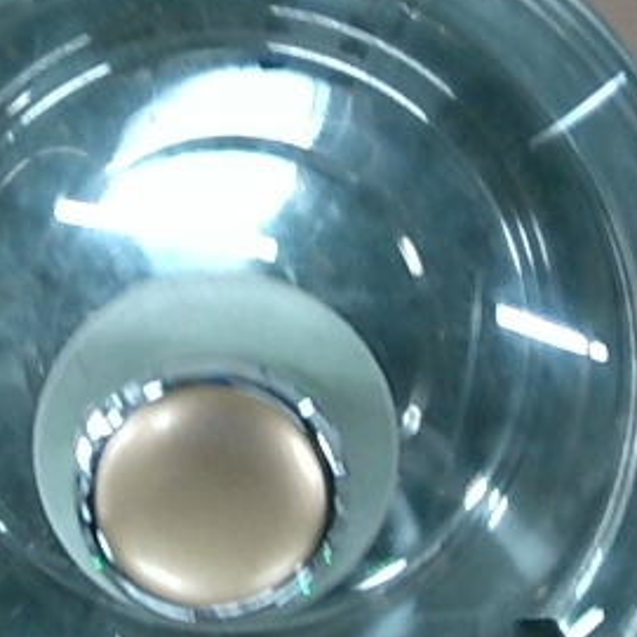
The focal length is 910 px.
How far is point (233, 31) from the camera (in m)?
0.234
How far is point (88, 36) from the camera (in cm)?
22.6
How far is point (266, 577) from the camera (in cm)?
15.1
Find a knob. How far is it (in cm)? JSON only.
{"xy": [205, 499], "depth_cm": 14.9}
